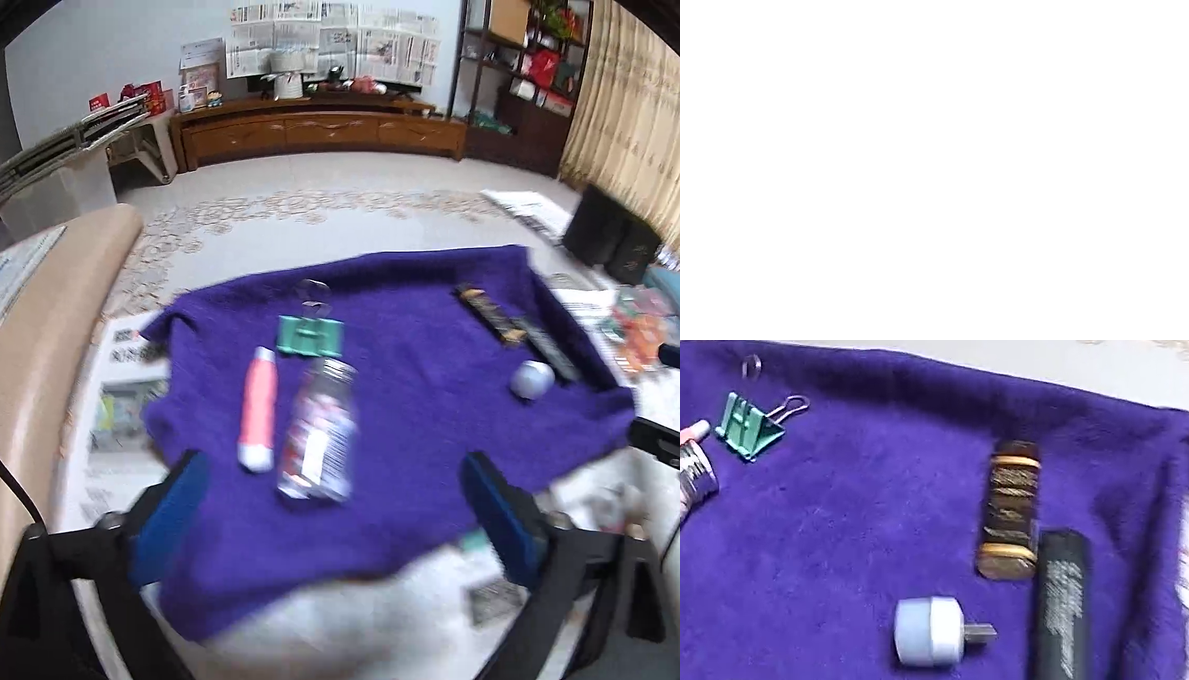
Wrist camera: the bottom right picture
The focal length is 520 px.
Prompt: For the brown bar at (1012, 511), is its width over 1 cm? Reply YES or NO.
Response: YES

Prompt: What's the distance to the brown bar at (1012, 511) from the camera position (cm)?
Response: approx. 22.3 cm

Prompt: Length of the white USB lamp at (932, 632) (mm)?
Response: approx. 35 mm

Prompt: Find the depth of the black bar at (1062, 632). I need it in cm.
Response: approx. 18.5 cm

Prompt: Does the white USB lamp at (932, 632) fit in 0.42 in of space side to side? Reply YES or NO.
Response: NO

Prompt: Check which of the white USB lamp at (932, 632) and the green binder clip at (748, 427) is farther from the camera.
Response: the green binder clip

